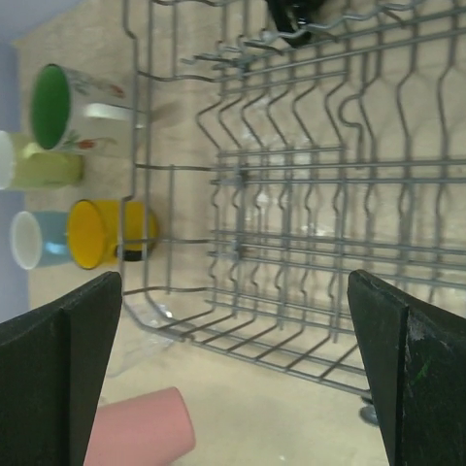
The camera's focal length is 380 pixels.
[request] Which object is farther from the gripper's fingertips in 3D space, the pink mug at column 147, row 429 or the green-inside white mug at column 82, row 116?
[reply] the green-inside white mug
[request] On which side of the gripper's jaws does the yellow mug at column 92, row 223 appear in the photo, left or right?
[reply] left
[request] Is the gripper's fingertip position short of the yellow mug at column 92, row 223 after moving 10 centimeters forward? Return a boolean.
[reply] true
